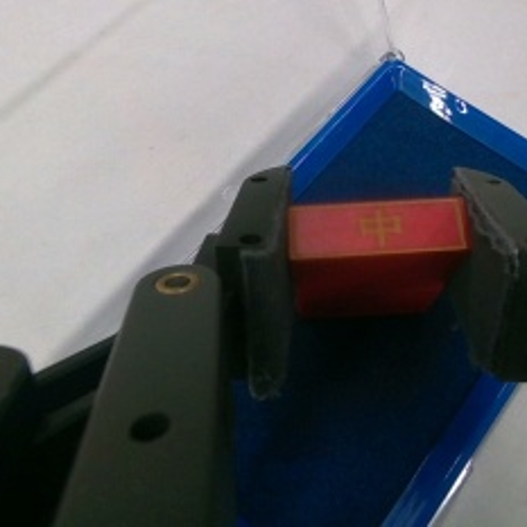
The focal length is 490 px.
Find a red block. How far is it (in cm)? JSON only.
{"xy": [378, 249], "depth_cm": 9.5}
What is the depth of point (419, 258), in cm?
9.7
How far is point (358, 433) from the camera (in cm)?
11.4
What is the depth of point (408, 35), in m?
0.177
